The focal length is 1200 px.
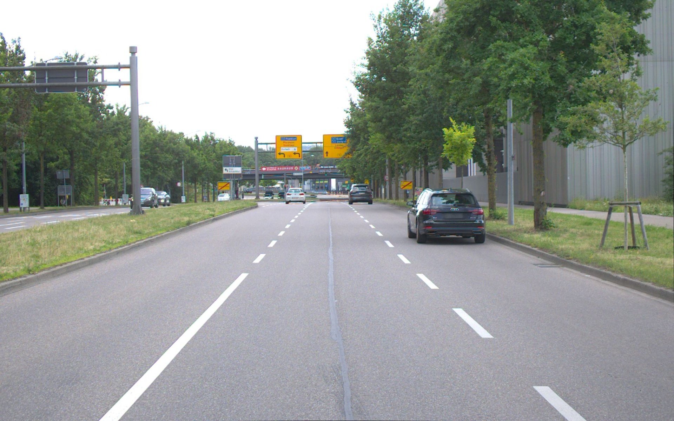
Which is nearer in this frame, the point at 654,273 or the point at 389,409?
the point at 389,409

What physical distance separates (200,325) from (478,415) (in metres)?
5.54

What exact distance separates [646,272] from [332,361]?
9754mm

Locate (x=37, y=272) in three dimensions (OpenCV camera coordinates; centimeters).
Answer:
(-456, 101, 1842)

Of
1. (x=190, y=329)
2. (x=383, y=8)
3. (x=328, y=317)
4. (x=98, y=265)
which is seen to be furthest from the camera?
(x=383, y=8)

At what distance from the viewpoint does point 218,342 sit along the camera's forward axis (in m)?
11.5

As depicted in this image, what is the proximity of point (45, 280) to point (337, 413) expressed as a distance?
36.7 feet

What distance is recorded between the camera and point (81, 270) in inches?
818

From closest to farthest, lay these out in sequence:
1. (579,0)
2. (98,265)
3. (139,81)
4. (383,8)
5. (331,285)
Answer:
(331,285) < (98,265) < (579,0) < (139,81) < (383,8)

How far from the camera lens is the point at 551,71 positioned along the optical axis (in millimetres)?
31285

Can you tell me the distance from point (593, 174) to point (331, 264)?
4313 cm

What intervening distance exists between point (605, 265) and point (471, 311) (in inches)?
282

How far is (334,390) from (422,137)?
62343mm

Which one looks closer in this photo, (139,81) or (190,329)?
(190,329)

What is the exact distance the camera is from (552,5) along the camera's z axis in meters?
33.5

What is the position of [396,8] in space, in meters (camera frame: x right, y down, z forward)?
(3.85, -12.30, 75.14)

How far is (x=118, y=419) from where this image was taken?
7778 millimetres

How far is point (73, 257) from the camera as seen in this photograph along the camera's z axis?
21.2 meters

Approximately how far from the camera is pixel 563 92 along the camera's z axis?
105ft

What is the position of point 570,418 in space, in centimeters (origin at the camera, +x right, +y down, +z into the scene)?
(156, 140, 797)

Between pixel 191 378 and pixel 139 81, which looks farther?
pixel 139 81

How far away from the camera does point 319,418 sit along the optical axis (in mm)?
7883

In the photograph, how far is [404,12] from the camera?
73.5 m
